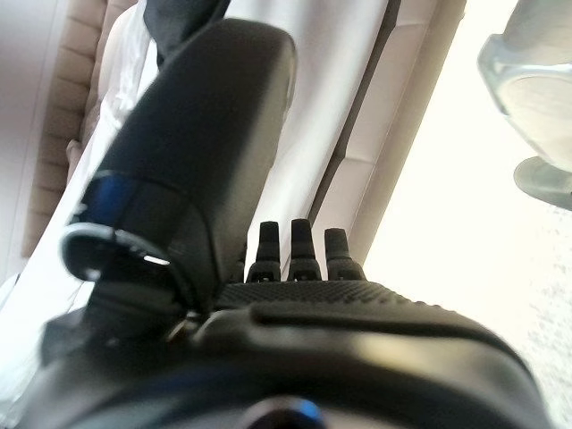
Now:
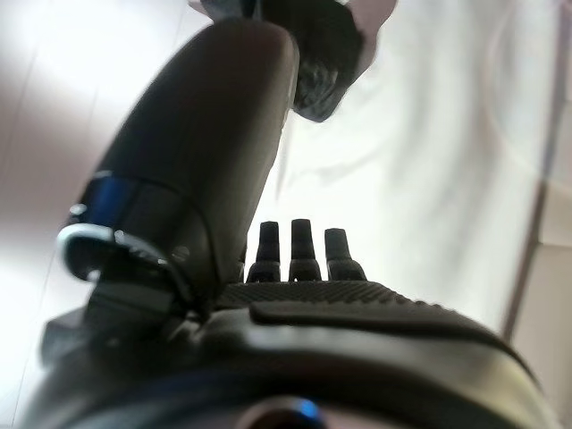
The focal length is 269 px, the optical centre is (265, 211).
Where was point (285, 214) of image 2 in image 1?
hidden
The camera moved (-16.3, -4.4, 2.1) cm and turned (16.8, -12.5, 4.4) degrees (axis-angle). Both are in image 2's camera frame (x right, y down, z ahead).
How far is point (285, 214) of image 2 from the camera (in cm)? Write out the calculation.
In image 1: hidden, so can't triangulate
Depth ≈ 64.8 cm
